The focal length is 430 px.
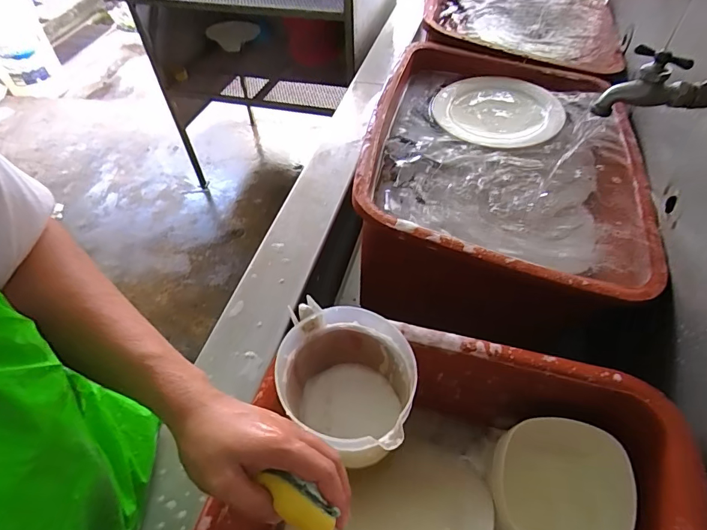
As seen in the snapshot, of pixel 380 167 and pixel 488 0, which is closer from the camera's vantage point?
pixel 380 167

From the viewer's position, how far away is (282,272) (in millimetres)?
673

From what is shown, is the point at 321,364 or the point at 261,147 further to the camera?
the point at 261,147

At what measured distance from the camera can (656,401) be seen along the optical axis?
1.406ft

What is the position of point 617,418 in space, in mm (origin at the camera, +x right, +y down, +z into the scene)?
(277, 161, 445)

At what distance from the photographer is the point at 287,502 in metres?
0.327

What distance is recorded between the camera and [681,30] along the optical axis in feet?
2.400

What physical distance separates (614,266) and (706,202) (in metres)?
0.132

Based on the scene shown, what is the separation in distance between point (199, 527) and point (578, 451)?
1.347 feet

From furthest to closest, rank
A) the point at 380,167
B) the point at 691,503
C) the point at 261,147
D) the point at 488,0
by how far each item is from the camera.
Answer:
the point at 261,147 > the point at 488,0 > the point at 380,167 > the point at 691,503

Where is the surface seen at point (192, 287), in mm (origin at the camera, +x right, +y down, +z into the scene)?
(-601, 84, 1587)

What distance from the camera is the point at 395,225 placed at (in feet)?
1.808

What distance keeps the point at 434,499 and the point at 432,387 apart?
0.132 meters

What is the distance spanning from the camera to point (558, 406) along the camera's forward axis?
1.620 ft

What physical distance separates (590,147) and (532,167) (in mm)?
121

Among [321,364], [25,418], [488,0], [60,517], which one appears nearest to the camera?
[25,418]

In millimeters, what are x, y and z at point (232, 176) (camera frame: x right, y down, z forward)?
(-556, -407, 1956)

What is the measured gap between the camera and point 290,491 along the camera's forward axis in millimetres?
328

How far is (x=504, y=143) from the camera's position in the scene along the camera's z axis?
72.3 centimetres

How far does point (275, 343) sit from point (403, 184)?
1.036 ft

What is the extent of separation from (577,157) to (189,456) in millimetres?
703

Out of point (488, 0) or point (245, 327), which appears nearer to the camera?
point (245, 327)

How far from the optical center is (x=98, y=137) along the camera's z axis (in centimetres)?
216.5
